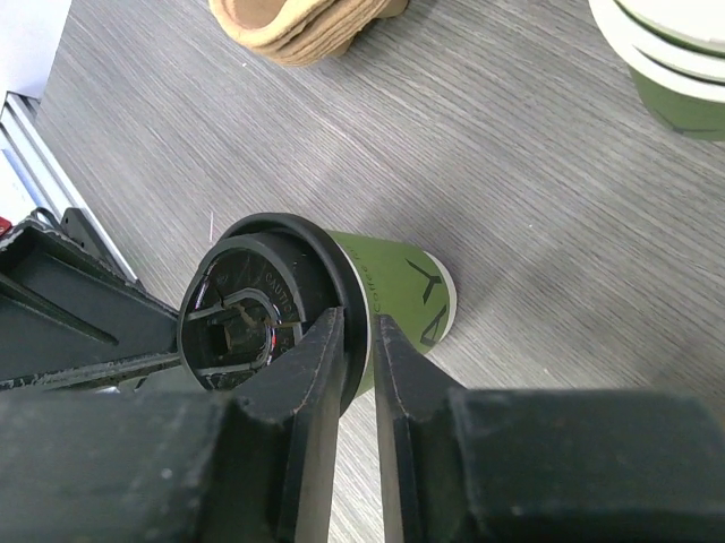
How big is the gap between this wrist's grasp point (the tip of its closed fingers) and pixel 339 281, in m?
0.016

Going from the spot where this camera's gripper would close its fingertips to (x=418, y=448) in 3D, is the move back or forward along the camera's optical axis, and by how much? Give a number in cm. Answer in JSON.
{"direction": "back", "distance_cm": 10.2}

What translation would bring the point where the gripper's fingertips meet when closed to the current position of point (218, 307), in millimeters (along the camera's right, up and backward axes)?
(-57, 3, -31)

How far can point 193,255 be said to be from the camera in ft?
1.206

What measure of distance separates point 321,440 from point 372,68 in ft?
0.806

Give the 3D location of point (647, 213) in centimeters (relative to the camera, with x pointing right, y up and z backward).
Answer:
(12.9, 2.6, -20.0)

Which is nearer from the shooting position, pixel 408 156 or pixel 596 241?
pixel 596 241

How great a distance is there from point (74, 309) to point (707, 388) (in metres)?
0.265

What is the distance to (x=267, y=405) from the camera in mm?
74

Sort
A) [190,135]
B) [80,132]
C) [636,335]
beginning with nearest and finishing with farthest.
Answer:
[636,335] < [190,135] < [80,132]

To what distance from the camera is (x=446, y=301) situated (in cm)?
23.0

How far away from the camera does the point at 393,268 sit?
18.9 centimetres

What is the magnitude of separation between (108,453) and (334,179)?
0.268m

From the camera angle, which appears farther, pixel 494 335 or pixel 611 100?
pixel 494 335

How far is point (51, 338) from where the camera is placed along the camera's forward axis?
0.163m

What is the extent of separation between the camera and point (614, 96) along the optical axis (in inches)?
8.06

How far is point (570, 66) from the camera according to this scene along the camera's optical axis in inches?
8.43

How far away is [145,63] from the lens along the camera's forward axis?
15.53 inches

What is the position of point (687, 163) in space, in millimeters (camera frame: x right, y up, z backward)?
(141, 47, -191)

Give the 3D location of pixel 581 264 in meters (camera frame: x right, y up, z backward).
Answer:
(0.106, 0.003, -0.215)

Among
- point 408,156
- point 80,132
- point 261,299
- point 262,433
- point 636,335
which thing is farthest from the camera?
point 80,132

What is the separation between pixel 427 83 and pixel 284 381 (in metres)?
0.217

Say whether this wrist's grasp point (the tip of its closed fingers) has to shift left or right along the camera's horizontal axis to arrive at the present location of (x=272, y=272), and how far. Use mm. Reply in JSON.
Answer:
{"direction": "left", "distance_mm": 31}

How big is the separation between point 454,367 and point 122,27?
0.427 metres

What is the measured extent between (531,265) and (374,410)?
0.433 feet

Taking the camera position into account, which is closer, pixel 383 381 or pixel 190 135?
pixel 383 381

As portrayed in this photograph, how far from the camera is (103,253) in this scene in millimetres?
429
